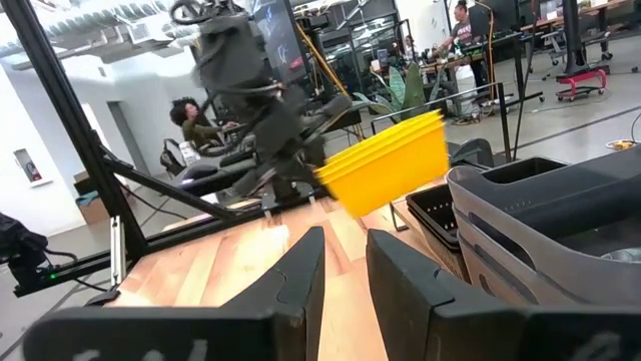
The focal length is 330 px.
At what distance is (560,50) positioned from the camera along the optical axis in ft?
11.983

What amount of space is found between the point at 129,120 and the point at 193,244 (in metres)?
4.325

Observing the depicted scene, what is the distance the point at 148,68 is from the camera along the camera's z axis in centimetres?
423.6

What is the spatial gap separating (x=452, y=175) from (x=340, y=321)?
22.6 cm

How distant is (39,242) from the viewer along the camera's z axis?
71.8cm

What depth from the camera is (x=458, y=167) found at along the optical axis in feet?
0.769

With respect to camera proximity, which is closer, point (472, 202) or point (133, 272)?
point (472, 202)

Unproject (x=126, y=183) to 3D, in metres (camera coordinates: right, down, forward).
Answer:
(-0.449, 0.003, 0.745)

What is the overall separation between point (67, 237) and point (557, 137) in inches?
204.04

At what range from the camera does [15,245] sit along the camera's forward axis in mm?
670

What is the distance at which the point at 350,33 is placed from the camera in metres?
3.686

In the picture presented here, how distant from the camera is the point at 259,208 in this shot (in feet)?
2.532

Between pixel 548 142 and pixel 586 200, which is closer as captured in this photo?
pixel 586 200

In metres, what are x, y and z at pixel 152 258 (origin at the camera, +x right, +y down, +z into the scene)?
(-0.380, 0.173, 0.729)

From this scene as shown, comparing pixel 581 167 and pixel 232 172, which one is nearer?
pixel 581 167

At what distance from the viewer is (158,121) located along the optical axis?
440.7 centimetres

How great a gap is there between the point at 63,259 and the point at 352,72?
3.526 m

